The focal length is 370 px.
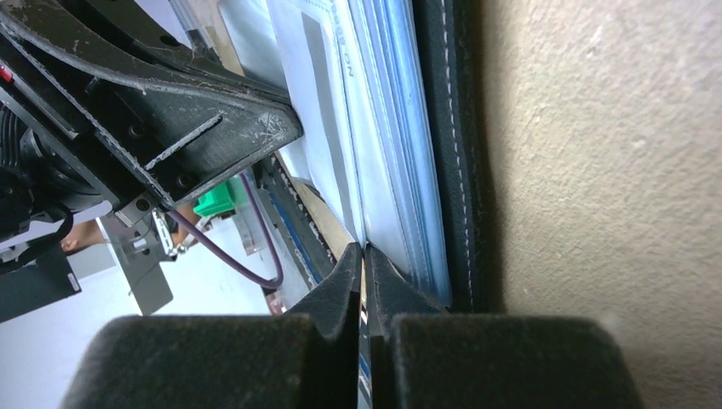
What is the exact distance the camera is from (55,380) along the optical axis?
2.22 metres

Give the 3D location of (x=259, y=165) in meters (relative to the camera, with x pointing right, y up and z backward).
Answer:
(-0.103, 0.043, -0.349)

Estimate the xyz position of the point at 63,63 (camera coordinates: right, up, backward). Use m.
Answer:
(-0.128, 0.062, -0.153)

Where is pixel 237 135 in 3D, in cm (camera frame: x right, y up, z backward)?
(-5.6, 3.2, -15.9)

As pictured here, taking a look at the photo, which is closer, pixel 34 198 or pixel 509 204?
pixel 509 204

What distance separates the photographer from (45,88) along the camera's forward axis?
0.498 ft

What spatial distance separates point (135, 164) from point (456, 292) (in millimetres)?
153

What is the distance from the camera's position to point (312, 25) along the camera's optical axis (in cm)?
10.8

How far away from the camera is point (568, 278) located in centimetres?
7.0

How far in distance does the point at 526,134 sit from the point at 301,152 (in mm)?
117

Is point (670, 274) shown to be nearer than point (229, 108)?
Yes

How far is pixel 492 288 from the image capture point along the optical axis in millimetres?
94

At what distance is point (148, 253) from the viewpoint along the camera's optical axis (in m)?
1.23

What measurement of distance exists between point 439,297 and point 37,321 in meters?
3.03

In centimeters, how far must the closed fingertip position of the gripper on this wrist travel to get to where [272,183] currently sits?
19.6

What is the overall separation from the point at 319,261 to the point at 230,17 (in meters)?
0.17

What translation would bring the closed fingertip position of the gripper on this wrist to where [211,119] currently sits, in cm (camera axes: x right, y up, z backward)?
(-6.5, 5.4, -0.7)

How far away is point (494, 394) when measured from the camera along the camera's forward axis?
0.098 feet

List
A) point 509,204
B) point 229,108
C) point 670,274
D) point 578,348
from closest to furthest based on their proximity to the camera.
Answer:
1. point 578,348
2. point 670,274
3. point 509,204
4. point 229,108

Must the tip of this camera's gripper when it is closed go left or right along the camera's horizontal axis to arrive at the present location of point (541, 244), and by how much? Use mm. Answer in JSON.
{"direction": "right", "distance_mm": 36}

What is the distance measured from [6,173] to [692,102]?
0.27 meters

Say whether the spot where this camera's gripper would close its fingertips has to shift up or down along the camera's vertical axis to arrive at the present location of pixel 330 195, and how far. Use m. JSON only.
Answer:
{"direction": "up", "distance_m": 0.021}

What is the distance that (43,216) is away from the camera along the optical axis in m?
0.23

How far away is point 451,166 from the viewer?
0.275ft

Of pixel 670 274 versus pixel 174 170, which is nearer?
pixel 670 274

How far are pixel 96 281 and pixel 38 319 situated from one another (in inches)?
14.17

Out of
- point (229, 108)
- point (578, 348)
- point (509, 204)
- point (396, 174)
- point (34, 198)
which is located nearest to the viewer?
point (578, 348)
